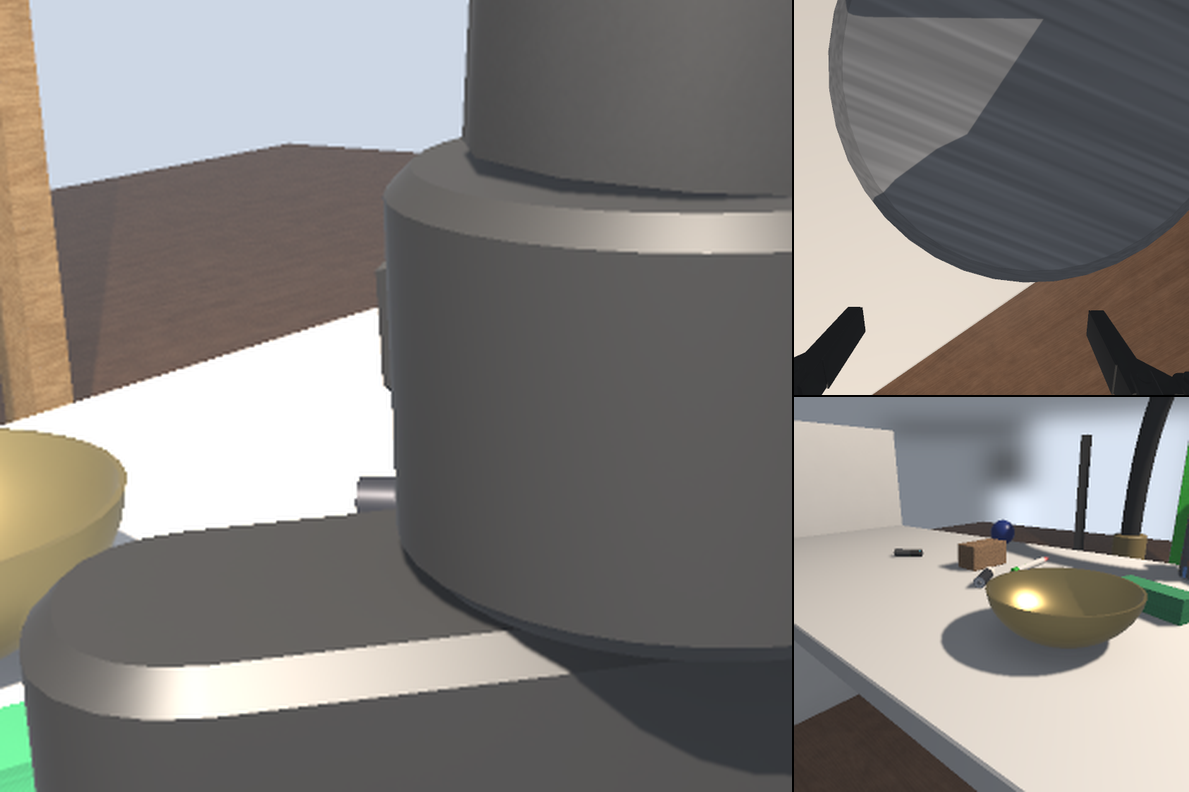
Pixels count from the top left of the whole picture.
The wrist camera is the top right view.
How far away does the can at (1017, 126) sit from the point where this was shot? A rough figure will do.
3 centimeters.
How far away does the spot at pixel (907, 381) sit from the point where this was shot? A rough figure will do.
101 centimeters.
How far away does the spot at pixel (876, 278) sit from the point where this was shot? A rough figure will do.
19 centimeters.
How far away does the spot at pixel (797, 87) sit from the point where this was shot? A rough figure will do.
16 centimeters.
